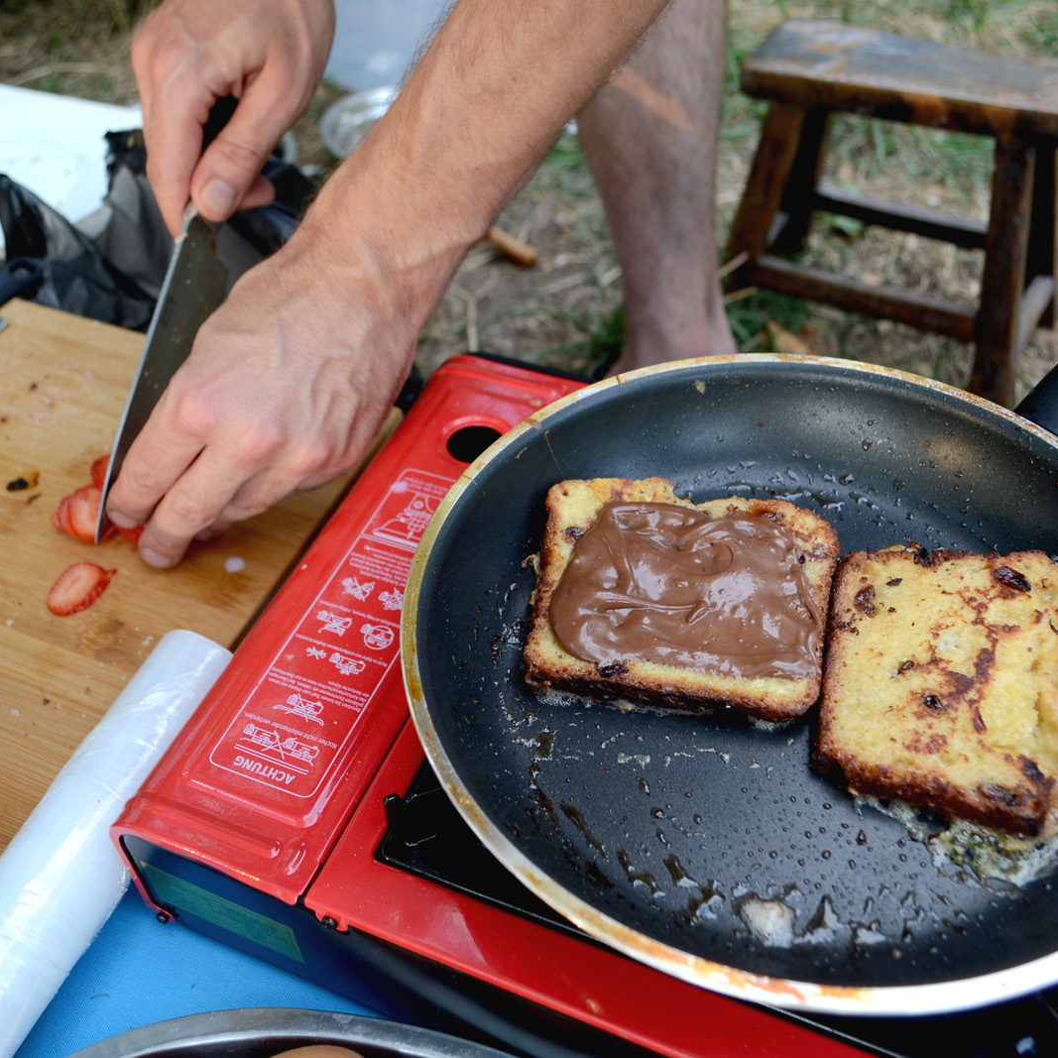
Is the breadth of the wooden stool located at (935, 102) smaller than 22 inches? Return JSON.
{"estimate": true}
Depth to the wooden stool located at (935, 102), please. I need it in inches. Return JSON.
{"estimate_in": 28.5}
